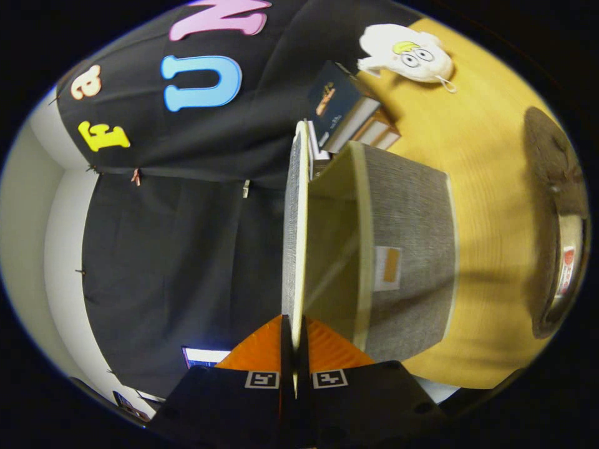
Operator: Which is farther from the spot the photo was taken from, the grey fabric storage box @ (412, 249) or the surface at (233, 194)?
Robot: surface at (233, 194)
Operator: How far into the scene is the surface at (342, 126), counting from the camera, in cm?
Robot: 30
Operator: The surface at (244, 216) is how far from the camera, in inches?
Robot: 44
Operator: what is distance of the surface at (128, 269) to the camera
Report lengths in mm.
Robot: 839
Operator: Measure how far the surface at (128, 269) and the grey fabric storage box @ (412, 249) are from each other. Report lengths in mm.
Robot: 1297
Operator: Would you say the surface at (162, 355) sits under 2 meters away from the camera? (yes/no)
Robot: Yes
